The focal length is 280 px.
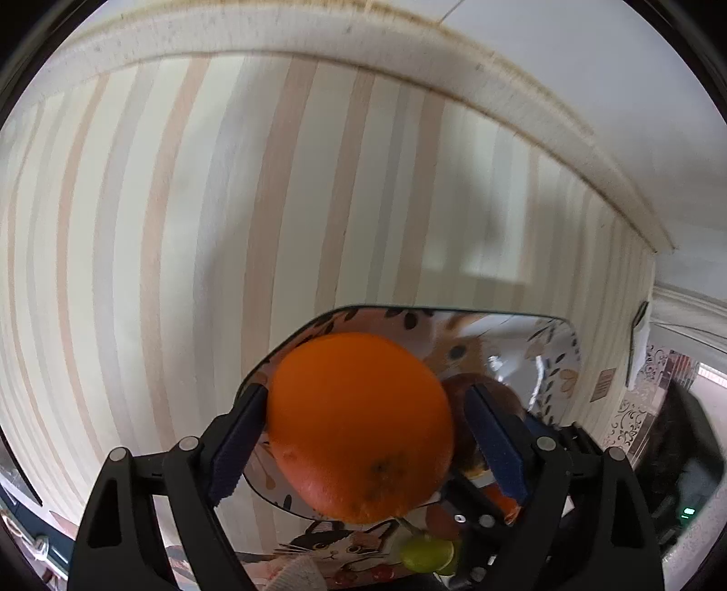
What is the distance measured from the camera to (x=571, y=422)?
0.737 feet

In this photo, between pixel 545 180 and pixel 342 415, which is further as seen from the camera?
pixel 545 180

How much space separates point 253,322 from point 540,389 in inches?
7.76

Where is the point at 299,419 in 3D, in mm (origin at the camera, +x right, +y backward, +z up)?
(-20, -78, -33)

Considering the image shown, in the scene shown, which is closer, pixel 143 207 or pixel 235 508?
pixel 143 207

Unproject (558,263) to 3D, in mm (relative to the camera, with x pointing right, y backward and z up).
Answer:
(135, -159, 32)

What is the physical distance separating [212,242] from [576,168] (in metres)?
0.24

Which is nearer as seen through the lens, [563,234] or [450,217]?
[450,217]

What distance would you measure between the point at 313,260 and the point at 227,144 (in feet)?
0.21

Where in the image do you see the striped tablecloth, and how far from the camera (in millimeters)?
(182, 227), 95 millimeters

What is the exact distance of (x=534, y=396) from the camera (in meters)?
0.17

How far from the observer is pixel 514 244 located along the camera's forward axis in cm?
14.3

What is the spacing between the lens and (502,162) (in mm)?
129

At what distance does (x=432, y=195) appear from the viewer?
0.403 ft

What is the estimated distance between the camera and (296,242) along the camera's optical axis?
0.11 meters

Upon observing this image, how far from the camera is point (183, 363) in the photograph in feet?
0.35

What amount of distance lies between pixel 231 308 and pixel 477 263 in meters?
0.12

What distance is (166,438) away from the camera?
0.368ft
